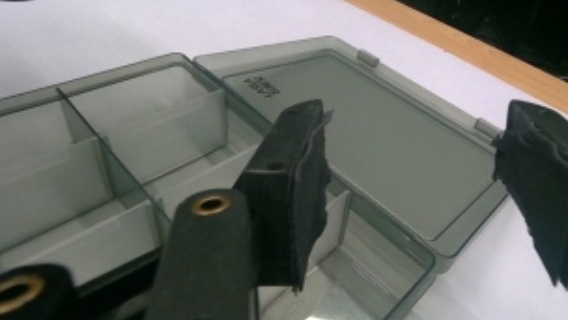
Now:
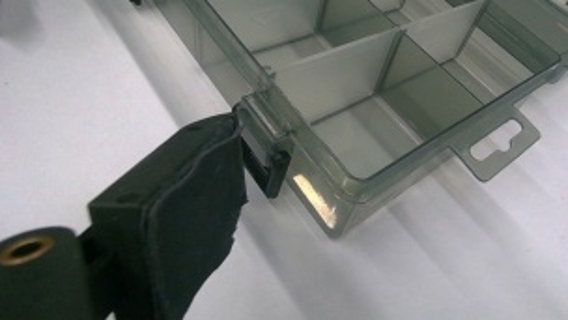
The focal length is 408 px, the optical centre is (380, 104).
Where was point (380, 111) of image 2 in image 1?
out of view
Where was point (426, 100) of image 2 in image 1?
out of view
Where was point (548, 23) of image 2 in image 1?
[454, 159]
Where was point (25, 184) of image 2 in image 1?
out of view
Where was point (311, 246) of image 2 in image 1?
out of view
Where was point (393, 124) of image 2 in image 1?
out of view
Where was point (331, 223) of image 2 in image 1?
out of view
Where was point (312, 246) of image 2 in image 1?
out of view
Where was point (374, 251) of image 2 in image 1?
out of view
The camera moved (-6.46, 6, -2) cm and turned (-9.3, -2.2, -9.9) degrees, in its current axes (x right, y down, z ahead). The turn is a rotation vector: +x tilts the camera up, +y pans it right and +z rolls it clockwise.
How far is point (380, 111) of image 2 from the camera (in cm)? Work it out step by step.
Same point in image 1: out of view, so can't triangulate
Depth by eye ≈ 19.1 cm
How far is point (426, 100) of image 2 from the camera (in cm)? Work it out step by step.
Same point in image 1: out of view, so can't triangulate
Depth by eye ≈ 17.2 cm
